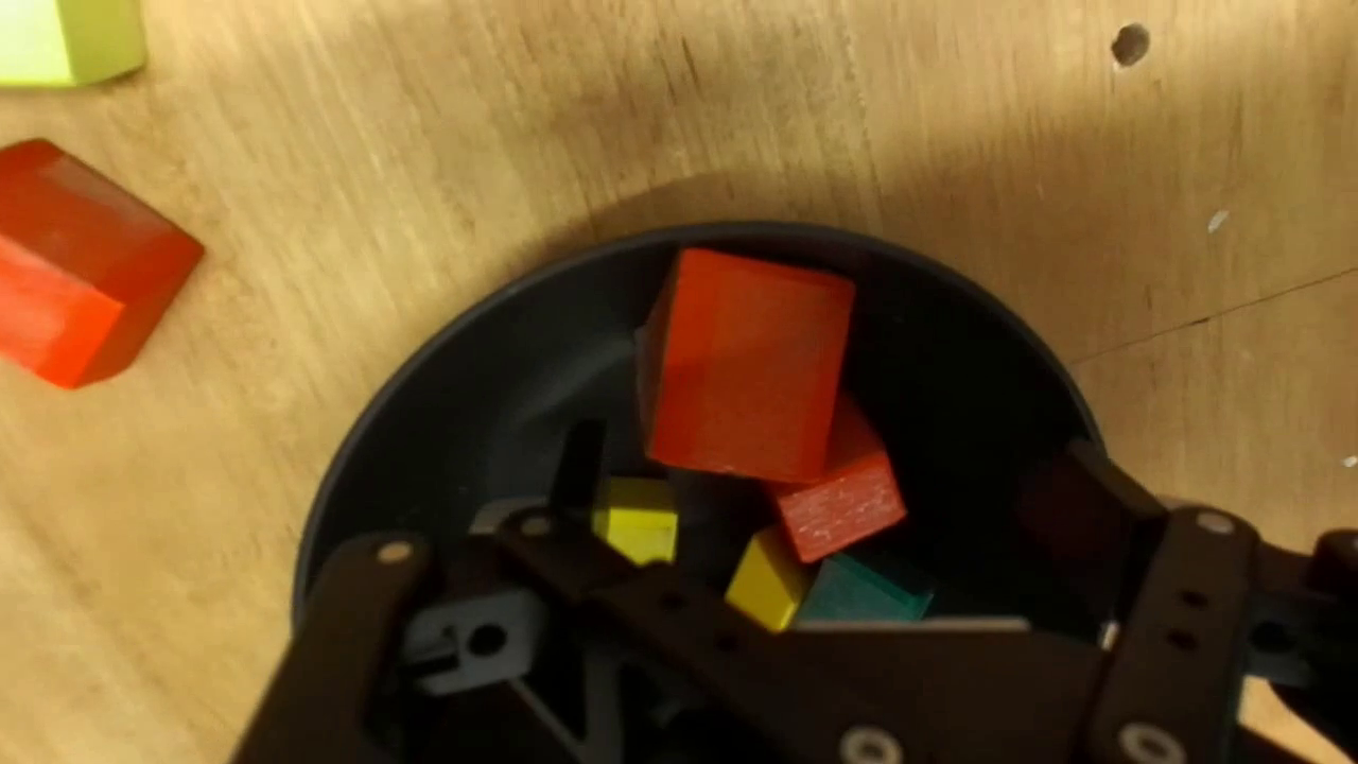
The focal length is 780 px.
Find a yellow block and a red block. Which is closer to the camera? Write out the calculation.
Yellow block: pixel (770, 582), depth ≈ 20.6 cm
Red block: pixel (747, 327), depth ≈ 16.5 cm
Compare the depths: 16.5 < 20.6
Closer: red block
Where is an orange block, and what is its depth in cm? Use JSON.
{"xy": [101, 258], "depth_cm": 16.2}
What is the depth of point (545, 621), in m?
0.110
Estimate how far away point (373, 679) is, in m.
0.084
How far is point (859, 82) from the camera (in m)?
0.191
